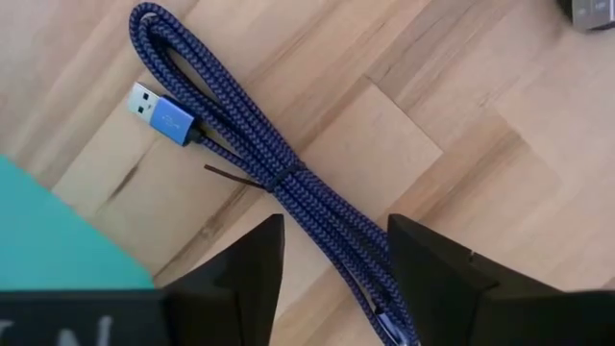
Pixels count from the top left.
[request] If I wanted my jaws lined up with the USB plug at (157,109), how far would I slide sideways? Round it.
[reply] Left by 7 centimeters.
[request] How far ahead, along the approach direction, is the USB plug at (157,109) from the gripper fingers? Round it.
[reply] About 3 centimeters.
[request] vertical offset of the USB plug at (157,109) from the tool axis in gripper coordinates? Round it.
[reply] Up by 4 centimeters.
